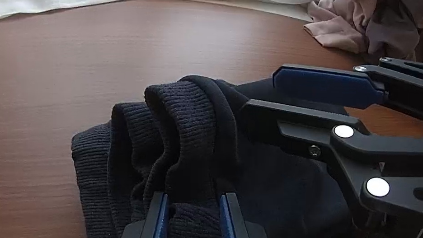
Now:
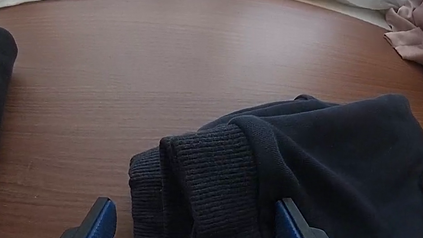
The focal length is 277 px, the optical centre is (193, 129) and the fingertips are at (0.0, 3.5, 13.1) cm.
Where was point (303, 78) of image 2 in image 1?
[221, 72]
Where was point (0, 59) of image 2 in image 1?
out of view
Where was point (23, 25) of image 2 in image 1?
out of view
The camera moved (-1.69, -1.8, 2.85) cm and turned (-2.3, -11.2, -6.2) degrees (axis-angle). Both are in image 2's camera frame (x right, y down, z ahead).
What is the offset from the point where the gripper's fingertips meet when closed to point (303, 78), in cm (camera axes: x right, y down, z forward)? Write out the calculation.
Same point in image 1: (221, 72)
Lens distortion: too large to triangulate
Depth by eye ≈ 25.7 cm
Right of the camera ≈ 10.8 cm
Down from the camera ≈ -5.1 cm
Offset = (right, down, depth) - fingertips = (10.8, -5.1, 25.7) - (0.0, 3.5, 13.1) = (10.8, -8.6, 12.6) cm
Between the fingers? no
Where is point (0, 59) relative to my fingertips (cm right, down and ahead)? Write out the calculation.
Same point in image 1: out of view, so can't triangulate
Depth by eye ≈ 16.0 cm
Right of the camera ≈ -14.0 cm
Down from the camera ≈ -5.1 cm
Offset = (right, down, depth) - fingertips = (-14.0, -5.1, 16.0) - (0.0, 3.5, 13.1) = (-14.0, -8.6, 2.9) cm
Between the fingers? no
